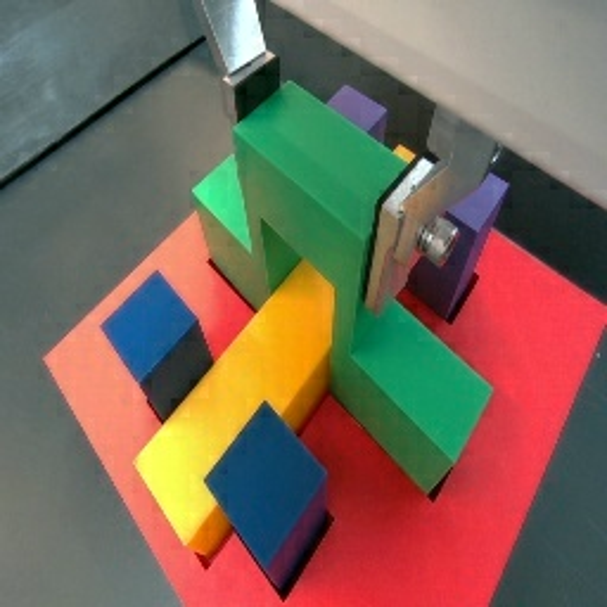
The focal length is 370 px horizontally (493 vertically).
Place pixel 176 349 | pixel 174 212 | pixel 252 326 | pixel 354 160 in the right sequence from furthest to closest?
pixel 174 212 → pixel 252 326 → pixel 176 349 → pixel 354 160

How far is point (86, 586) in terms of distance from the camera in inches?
8.26

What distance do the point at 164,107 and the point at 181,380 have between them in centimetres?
31.1

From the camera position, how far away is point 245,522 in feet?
0.378

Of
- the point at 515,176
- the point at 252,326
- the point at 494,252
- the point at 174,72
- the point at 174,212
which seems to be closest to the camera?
the point at 252,326

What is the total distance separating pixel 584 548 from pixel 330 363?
0.166 m

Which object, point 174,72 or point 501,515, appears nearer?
point 501,515

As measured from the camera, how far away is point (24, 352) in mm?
278

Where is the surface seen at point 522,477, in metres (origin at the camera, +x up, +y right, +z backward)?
(-0.061, 0.105, -0.170)

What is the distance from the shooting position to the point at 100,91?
39.3 centimetres

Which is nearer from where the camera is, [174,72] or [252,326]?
[252,326]

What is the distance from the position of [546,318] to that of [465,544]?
0.351 feet

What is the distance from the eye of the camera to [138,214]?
33.2 cm

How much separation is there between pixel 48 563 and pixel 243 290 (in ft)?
0.545

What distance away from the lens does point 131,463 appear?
7.27 inches

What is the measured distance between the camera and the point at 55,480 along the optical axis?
23.6cm

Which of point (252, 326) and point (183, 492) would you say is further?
point (252, 326)

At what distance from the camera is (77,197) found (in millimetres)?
346

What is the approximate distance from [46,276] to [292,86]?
26.6 centimetres

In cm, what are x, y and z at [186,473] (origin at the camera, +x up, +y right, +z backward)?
(-5.2, -4.5, -15.0)

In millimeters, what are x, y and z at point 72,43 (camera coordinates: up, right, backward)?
(202, -233, -380)

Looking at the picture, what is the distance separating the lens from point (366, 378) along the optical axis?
15.9cm

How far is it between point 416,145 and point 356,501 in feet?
0.832
